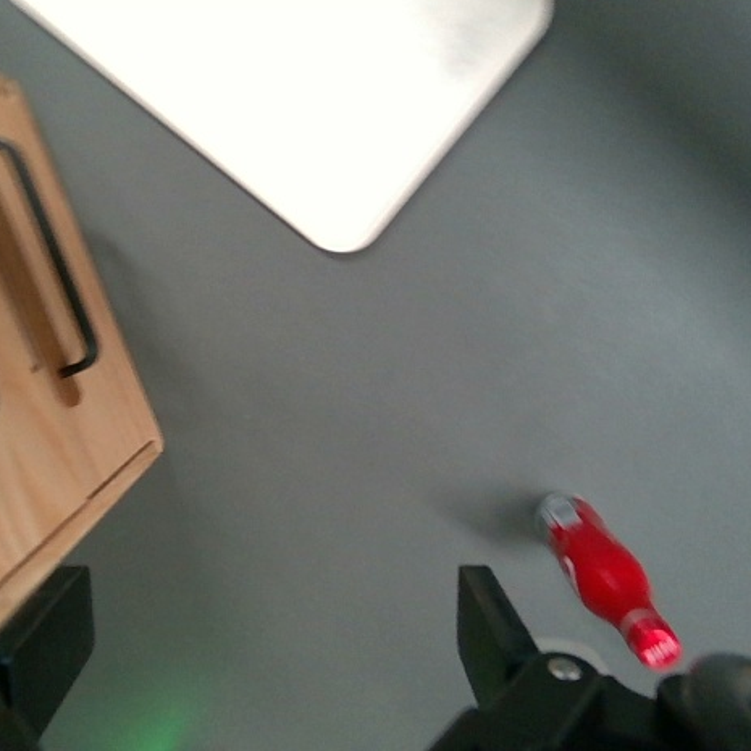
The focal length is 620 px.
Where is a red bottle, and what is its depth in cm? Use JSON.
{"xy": [606, 574], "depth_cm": 45.6}
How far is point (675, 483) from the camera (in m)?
0.553
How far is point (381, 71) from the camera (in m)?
0.504
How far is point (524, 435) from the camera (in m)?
0.555
